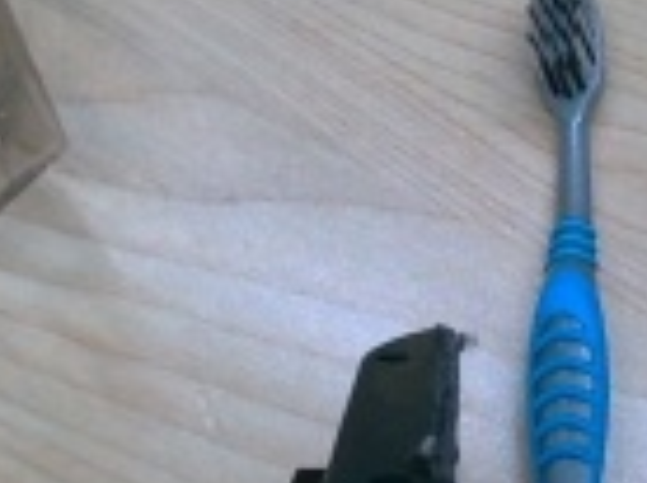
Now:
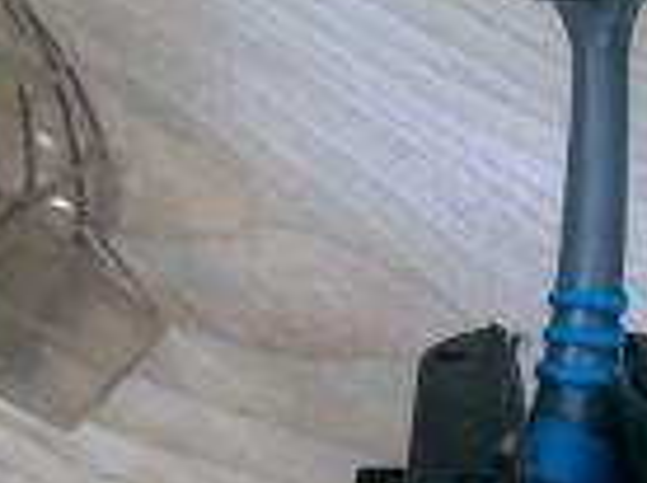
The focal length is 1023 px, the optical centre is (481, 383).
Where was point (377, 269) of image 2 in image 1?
[275, 126]
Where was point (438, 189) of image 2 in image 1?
[332, 60]
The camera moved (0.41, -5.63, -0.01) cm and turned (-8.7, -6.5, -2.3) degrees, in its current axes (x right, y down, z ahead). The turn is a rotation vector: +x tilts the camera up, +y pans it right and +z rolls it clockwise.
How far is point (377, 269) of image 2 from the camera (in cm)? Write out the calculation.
In image 1: (275, 126)
Lens distortion: small
With the camera's turn undone = (275, 126) rotated by (8.7, 6.5, 2.3) degrees = (400, -48)
Shift in y = -48 − 269 = -317 px
Pixels from centre = -48 − 383 = -431 px
Depth = (focal length × move down − pixels from centre × move ahead) ÷ shift = (1023 × (-5.63) − (-431) × (-0.01)) ÷ (-317) = (-5759.49 − 4.31) ÷ (-317) = -5763.8 ÷ (-317) = 18.2 cm
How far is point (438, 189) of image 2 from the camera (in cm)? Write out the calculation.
In image 1: (332, 60)
Lens distortion: small
With the camera's turn undone = (332, 60) rotated by (8.7, 6.5, 2.3) degrees = (461, -121)
Shift in y = -121 − 189 = -310 px
Pixels from centre = -121 − 383 = -504 px
Depth = (focal length × move down − pixels from centre × move ahead) ÷ shift = (1023 × (-5.63) − (-504) × (-0.01)) ÷ (-310) = (-5759.49 − 5.04) ÷ (-310) = -5764.53 ÷ (-310) = 18.6 cm
